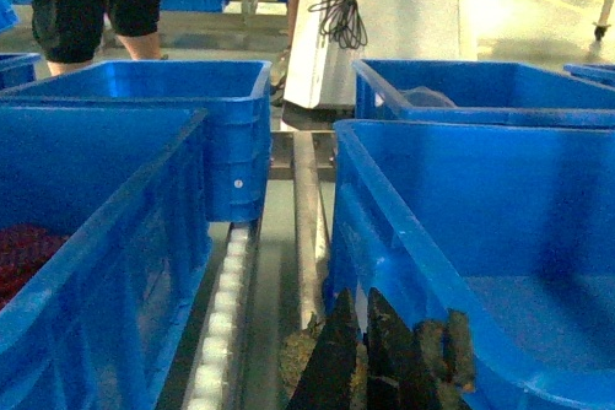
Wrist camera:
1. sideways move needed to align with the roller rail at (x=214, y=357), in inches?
3.8 inches left
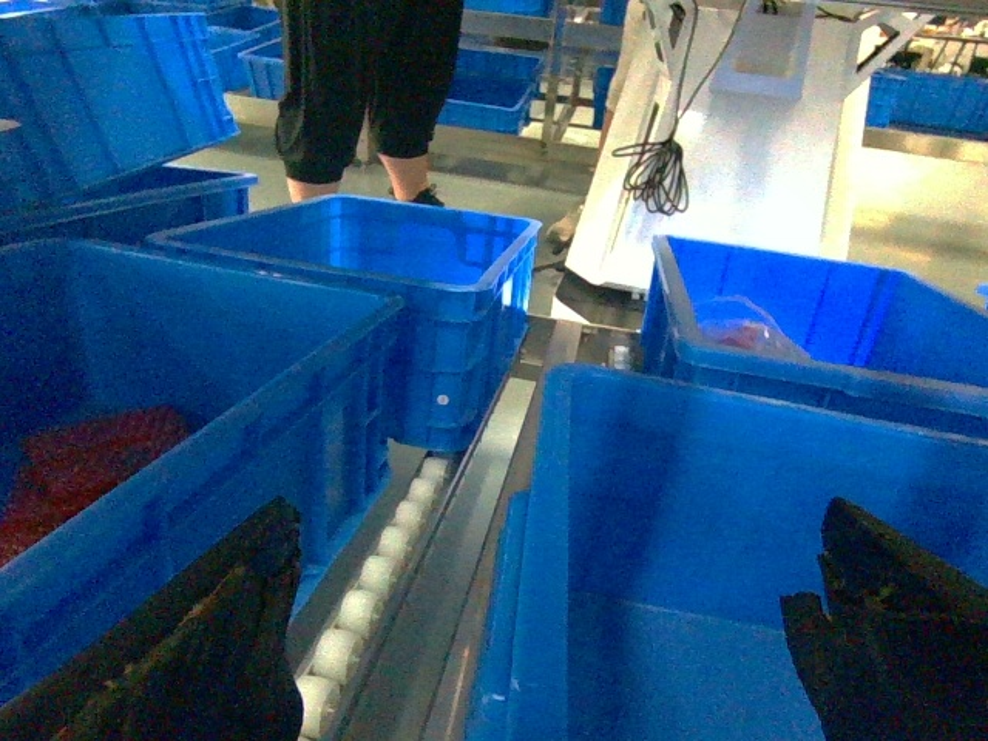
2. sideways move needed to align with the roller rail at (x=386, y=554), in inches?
4.0 inches left
